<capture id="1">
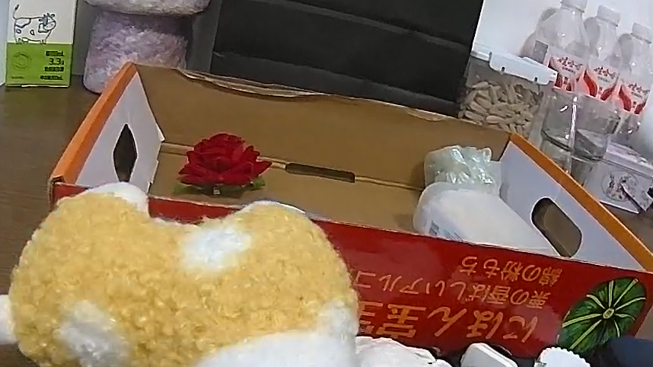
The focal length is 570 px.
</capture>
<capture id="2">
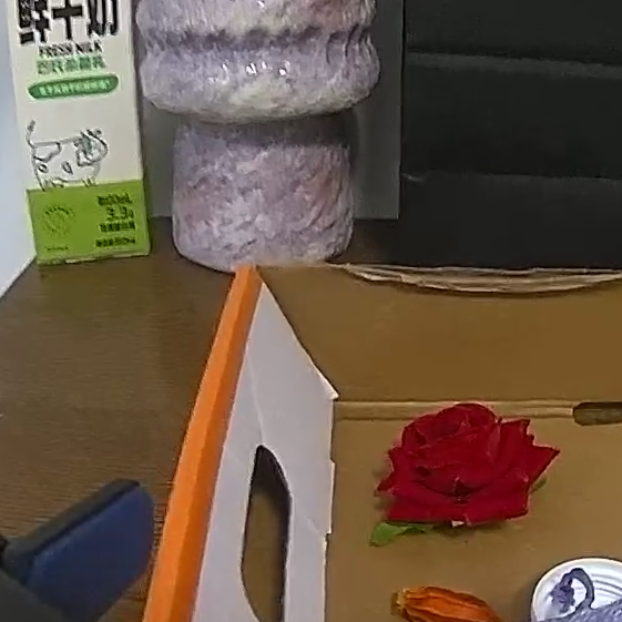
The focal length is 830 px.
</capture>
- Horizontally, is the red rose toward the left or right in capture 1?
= left
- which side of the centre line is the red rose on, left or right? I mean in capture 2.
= right
